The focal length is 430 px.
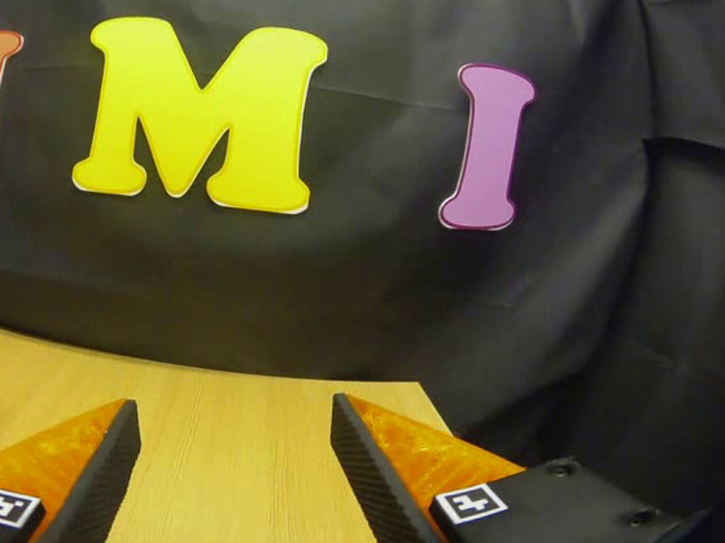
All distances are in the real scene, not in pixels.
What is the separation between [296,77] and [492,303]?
534mm

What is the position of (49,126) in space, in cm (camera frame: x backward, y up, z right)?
(-44.7, 24.4, -45.7)

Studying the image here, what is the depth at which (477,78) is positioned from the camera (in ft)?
1.86

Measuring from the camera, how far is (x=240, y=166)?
0.54 metres

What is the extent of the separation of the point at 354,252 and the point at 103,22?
565 mm

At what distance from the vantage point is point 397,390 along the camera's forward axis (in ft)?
2.49

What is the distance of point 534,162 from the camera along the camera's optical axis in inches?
24.94

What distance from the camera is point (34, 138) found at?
17.54 inches

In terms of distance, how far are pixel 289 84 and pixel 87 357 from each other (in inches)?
24.38

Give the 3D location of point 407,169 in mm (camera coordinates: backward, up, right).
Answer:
(-592, 167, 72)

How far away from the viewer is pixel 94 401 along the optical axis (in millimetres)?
500

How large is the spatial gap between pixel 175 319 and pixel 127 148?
321 mm

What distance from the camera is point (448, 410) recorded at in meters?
0.81

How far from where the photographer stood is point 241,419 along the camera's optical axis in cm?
58.3

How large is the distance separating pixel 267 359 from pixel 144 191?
1.264 ft

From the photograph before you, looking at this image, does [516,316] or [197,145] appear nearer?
[197,145]

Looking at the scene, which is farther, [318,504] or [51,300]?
[51,300]

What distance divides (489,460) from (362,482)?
0.04 meters

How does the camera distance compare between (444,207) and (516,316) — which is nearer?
(444,207)

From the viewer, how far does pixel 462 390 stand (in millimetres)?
794

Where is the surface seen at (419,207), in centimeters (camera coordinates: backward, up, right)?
(-61.8, 10.5, 8.9)
